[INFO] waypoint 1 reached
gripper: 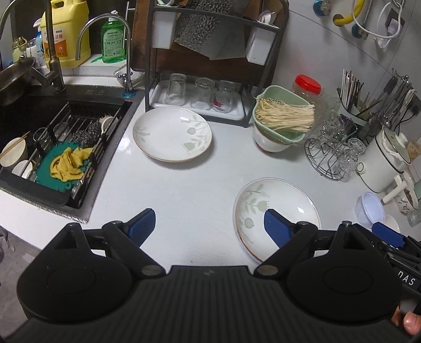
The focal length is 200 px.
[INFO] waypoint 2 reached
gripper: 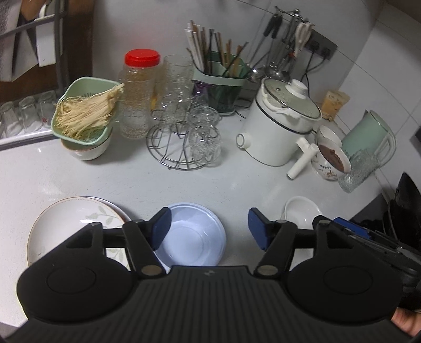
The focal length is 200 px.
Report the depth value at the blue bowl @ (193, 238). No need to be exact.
34 cm

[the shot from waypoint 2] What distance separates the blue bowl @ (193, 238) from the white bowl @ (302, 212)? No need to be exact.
26 cm

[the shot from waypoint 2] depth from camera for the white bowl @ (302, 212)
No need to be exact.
42 cm

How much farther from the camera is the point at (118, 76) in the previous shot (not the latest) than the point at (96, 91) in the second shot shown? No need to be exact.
19 cm

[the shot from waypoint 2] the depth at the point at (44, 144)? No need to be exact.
36 cm

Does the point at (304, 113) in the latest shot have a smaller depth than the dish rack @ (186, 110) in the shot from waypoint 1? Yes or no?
yes

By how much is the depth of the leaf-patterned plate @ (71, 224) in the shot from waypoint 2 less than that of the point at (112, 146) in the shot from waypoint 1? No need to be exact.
16 cm

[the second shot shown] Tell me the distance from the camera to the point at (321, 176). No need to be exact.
56 cm

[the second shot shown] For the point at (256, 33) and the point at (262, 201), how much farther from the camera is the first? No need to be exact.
8 cm

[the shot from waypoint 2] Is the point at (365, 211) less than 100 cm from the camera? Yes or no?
yes

